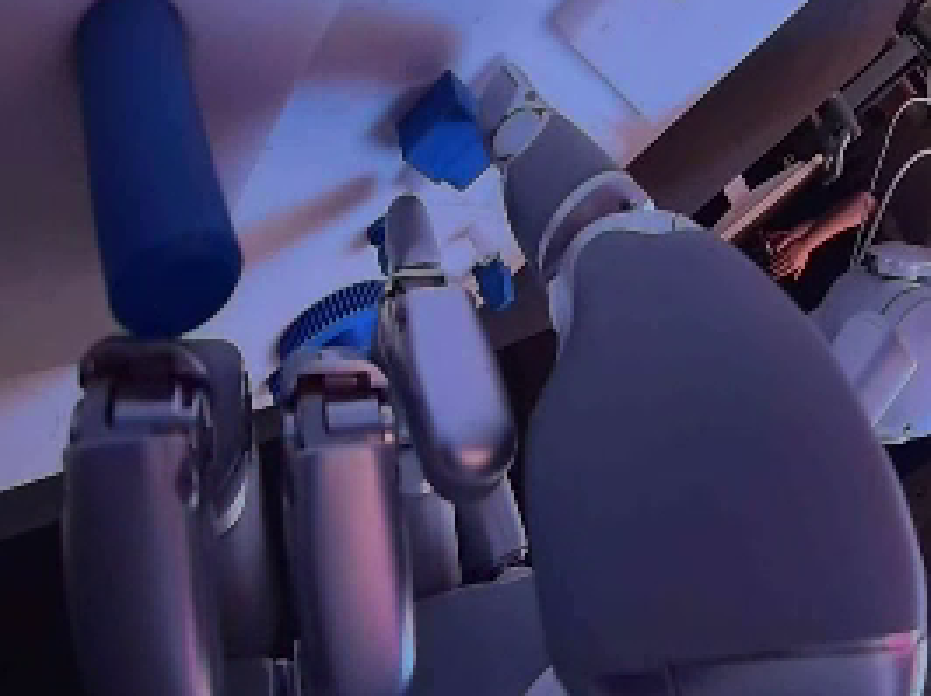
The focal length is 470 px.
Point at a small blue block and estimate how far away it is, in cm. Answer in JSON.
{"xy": [439, 138], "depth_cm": 12.4}
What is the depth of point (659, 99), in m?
0.206
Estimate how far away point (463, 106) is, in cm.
12.3
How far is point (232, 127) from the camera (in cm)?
8.1
